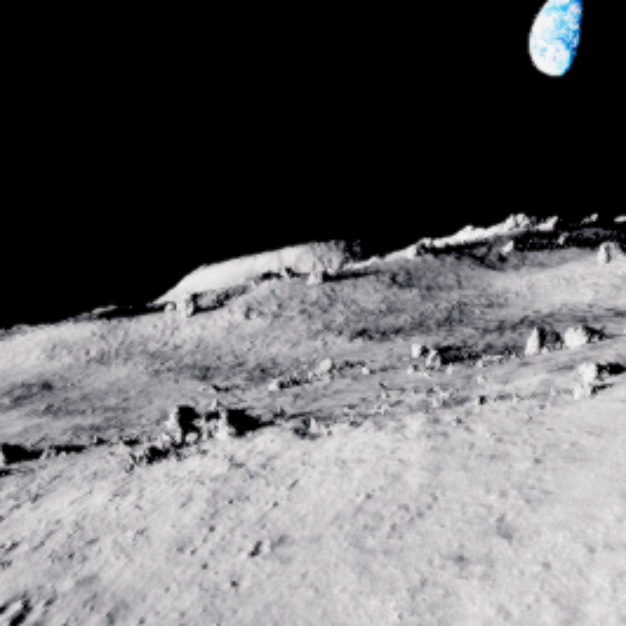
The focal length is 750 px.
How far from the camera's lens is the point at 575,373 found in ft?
68.7

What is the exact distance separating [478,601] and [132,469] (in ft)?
72.5

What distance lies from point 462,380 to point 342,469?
11365 millimetres

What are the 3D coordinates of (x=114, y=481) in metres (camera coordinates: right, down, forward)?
(-7.62, 6.50, 27.92)

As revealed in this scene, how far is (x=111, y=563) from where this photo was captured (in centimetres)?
1661

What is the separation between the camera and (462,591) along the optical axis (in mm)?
10265

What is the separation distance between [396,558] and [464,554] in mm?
1246

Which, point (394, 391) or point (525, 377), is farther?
point (394, 391)

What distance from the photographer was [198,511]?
1910cm

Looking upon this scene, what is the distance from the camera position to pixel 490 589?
33.0ft

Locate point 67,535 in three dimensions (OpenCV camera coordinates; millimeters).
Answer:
(-7066, 6392, 20557)

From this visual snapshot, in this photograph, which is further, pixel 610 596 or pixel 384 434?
pixel 384 434

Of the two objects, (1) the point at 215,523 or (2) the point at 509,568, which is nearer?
(2) the point at 509,568

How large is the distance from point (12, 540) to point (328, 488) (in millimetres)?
10752

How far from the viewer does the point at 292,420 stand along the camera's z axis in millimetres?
31637

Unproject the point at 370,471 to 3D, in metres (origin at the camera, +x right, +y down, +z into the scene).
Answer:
(1.39, 3.90, 17.81)

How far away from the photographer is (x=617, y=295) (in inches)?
3116

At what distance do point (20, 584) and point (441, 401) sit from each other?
1332 centimetres

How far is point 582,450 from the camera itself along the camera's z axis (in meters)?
14.2

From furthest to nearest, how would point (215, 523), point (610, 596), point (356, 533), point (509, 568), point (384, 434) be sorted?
point (384, 434) → point (215, 523) → point (356, 533) → point (509, 568) → point (610, 596)

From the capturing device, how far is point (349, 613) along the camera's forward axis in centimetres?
1074

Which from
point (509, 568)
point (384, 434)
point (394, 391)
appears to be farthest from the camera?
point (394, 391)

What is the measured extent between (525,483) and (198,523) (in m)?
8.33
